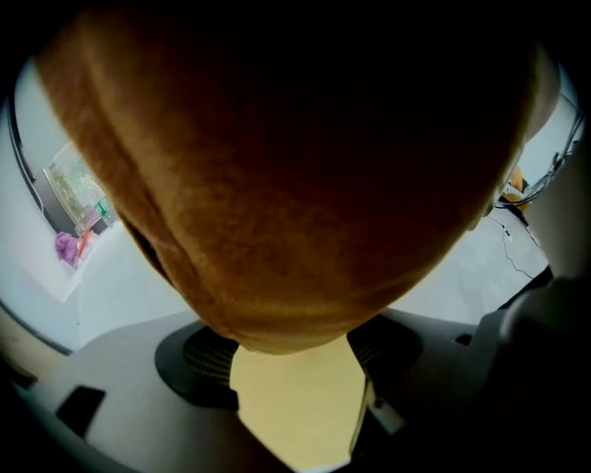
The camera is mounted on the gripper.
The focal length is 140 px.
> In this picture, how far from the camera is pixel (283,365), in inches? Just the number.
7.6
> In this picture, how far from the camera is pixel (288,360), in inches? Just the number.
7.9
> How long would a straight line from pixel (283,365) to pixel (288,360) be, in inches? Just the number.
0.5
